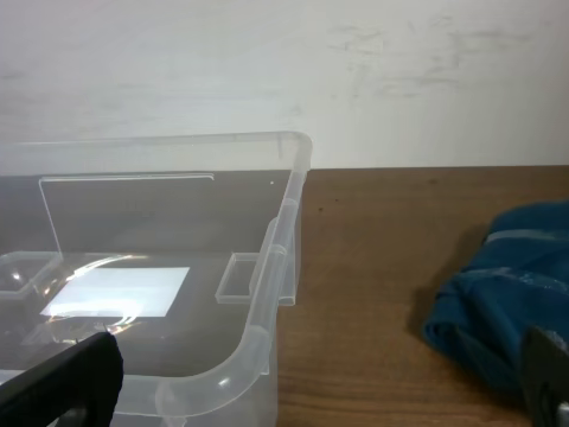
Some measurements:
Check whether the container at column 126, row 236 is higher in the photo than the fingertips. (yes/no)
yes

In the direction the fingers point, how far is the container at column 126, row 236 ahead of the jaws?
about 0.293 m

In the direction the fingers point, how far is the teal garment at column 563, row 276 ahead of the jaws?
about 0.166 m

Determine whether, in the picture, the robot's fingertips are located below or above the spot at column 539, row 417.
above

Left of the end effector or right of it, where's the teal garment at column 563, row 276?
right

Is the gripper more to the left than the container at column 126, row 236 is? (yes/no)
no

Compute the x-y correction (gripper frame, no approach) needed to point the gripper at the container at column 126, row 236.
left by 0.194 m, down by 0.125 m

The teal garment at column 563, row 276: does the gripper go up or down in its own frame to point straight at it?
down

